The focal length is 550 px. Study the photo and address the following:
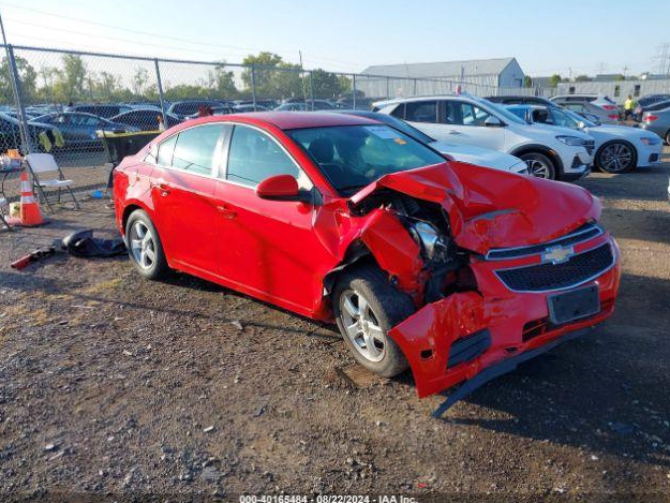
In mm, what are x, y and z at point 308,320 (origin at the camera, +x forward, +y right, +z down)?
(4481, -217, 556)

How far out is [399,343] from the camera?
9.82 feet

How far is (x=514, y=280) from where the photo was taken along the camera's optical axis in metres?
3.11

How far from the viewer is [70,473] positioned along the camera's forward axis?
2.79 metres

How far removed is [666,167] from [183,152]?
1216 cm

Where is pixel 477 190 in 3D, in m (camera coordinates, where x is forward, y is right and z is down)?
(3.42, 0.88, -0.38)

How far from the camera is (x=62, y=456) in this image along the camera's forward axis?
2.92 metres

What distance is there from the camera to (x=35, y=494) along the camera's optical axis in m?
2.65

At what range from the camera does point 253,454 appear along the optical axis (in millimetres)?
2898

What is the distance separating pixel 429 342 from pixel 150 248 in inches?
136

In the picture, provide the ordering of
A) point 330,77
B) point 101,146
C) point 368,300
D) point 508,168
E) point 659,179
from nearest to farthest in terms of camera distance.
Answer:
1. point 368,300
2. point 508,168
3. point 659,179
4. point 101,146
5. point 330,77

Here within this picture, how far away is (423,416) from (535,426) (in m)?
0.60

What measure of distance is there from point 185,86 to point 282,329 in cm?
1029

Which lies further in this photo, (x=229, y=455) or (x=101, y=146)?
(x=101, y=146)

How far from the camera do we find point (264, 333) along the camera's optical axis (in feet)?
14.1

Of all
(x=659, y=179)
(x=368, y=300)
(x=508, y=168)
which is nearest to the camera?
(x=368, y=300)

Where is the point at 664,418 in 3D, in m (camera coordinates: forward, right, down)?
(3.02, 1.79, 0.91)

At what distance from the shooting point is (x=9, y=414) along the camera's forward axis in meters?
3.32

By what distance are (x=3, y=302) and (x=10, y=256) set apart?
1.66 m

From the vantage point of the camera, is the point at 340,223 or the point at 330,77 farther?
the point at 330,77

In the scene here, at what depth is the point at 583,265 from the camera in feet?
11.1

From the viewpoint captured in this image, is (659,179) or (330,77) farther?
(330,77)

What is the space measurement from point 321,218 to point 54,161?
22.1 feet
